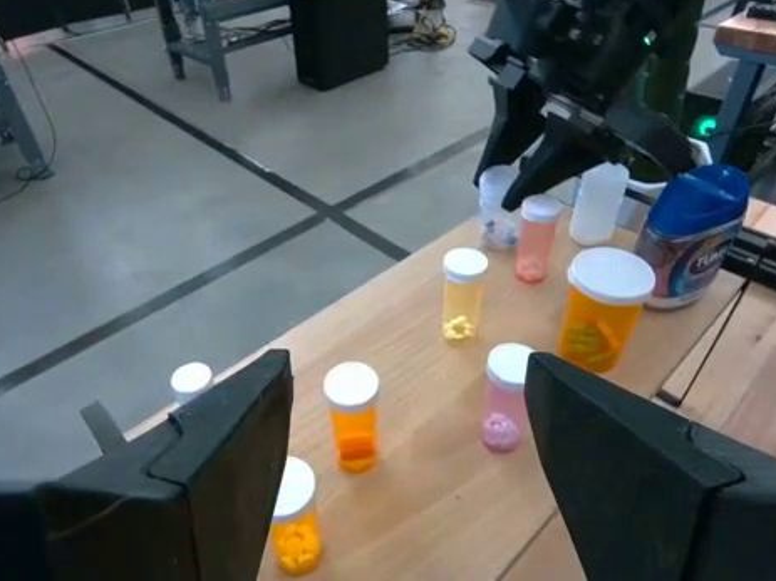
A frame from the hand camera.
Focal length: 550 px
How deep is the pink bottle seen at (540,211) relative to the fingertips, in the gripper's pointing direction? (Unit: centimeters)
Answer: 26.8 centimeters from the fingertips.
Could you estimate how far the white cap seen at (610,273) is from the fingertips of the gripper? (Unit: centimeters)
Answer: It measures 23.8 centimeters.
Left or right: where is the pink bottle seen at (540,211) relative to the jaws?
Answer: Right, that's it.
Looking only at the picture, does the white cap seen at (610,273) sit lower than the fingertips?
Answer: No.
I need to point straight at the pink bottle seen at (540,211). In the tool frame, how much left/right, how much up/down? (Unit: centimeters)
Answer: Go 10.5 centimeters to the right and 2.4 centimeters down.
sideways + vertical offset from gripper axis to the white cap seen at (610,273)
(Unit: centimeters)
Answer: The alignment correction needed for the white cap seen at (610,273) in the end effector's frame is 12.6 centimeters to the right and 4.4 centimeters down.
